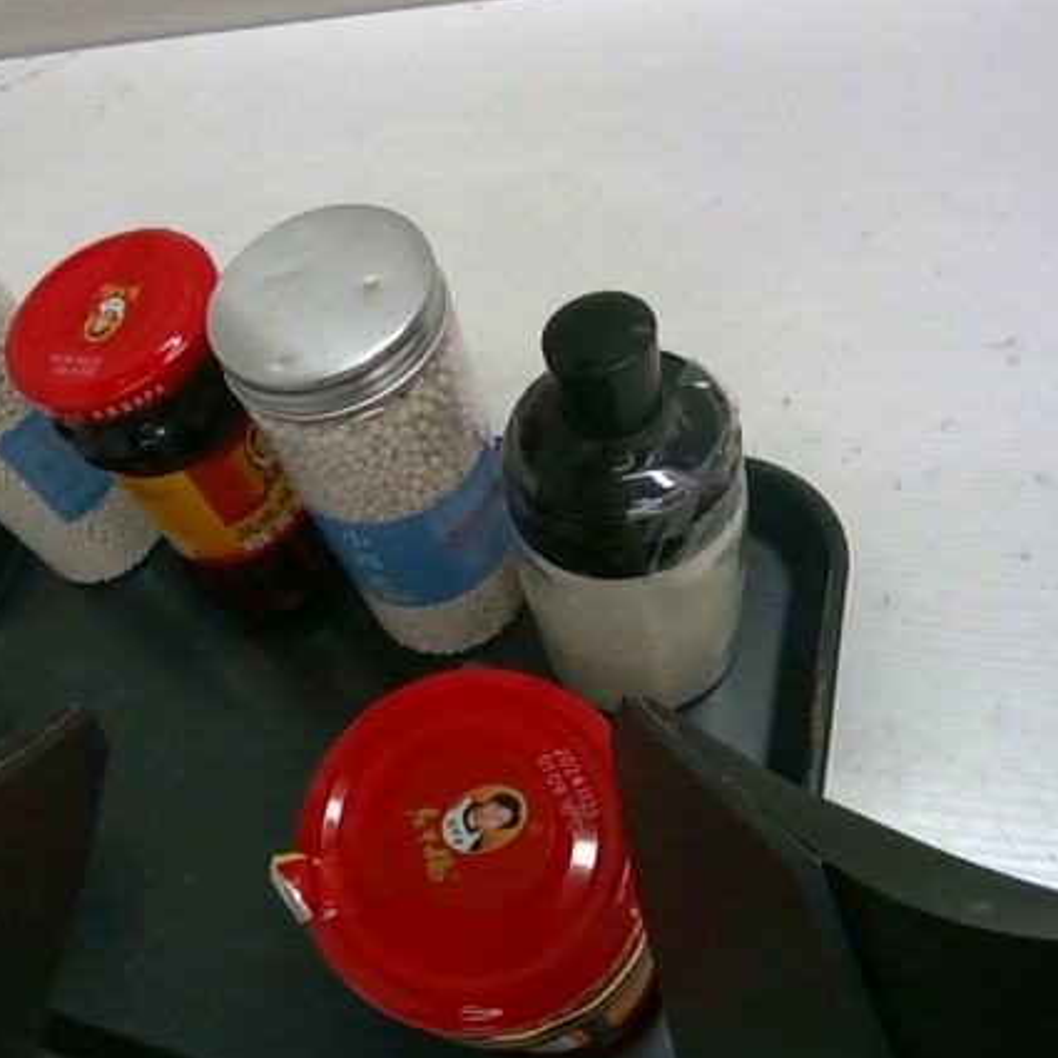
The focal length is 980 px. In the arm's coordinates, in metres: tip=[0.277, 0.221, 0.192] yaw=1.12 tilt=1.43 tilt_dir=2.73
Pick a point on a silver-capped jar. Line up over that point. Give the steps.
Silver-capped jar: pixel (329, 317)
Where the gripper would land: (418, 805)
Error right in the image: about -0.014 m
Error up in the image: about 0.113 m
Image right, in the arm's axes = (cos(yaw), sin(yaw)) = (cos(1.12), sin(1.12)) = (0.436, 0.900)
Image up, in the arm's axes = (-sin(yaw), cos(yaw)) = (-0.900, 0.436)
Move = error right * image right + error up * image up = -0.014 * (0.436, 0.900) + 0.113 * (-0.900, 0.436) = (-0.108, 0.037) m
Goal = tip + move = (0.277, 0.221) + (-0.108, 0.037) = (0.169, 0.258) m
Length of the move = sqrt((-0.108)^2 + 0.037^2) = 0.114 m
Lined up before the move (within 0.02 m)? 0.114 >= 0.02, so no
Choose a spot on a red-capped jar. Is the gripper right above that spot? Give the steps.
Red-capped jar: pixel (459, 875)
Where the gripper would land: (418, 805)
Error right in the image: about 0.007 m
Error up in the image: about -0.012 m
Image right, in the arm's axes = (cos(yaw), sin(yaw)) = (cos(1.12), sin(1.12)) = (0.436, 0.900)
Image up, in the arm's axes = (-sin(yaw), cos(yaw)) = (-0.900, 0.436)
Move = error right * image right + error up * image up = 0.007 * (0.436, 0.900) + (-0.012) * (-0.900, 0.436) = (0.014, 0.001) m
Goal = tip + move = (0.277, 0.221) + (0.014, 0.001) = (0.291, 0.222) m
Length of the move = sqrt(0.014^2 + 0.001^2) = 0.014 m
Lined up (within 0.02 m)? 0.014 < 0.02, so yes
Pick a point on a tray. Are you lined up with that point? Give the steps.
Tray: pixel (197, 1006)
Where the gripper would land: (418, 805)
Error right in the image: about -0.109 m
Error up in the image: about -0.008 m
Image right, in the arm's axes = (cos(yaw), sin(yaw)) = (cos(1.12), sin(1.12)) = (0.436, 0.900)
Image up, in the arm's axes = (-sin(yaw), cos(yaw)) = (-0.900, 0.436)
Move = error right * image right + error up * image up = -0.109 * (0.436, 0.900) + (-0.008) * (-0.900, 0.436) = (-0.040, -0.102) m
Goal = tip + move = (0.277, 0.221) + (-0.040, -0.102) = (0.237, 0.119) m
Length of the move = sqrt((-0.040)^2 + (-0.102)^2) = 0.110 m
Lined up (within 0.02 m)? 0.110 >= 0.02, so no
